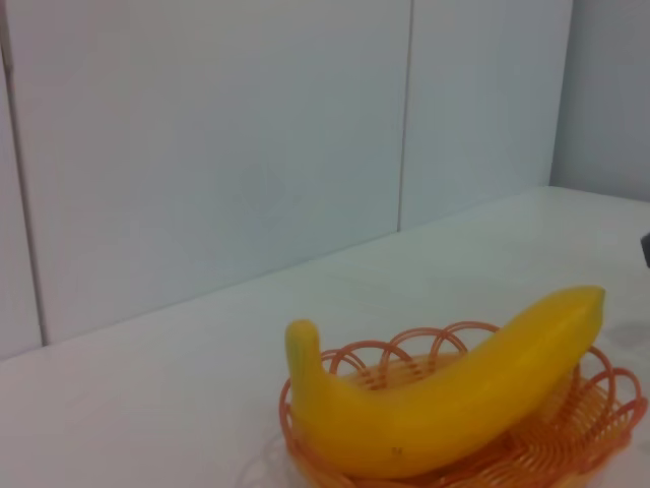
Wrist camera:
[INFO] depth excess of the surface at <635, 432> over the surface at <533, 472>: 4.9 centimetres
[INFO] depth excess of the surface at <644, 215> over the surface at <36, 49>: 41.9 centimetres
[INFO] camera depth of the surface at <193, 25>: 43.0 centimetres
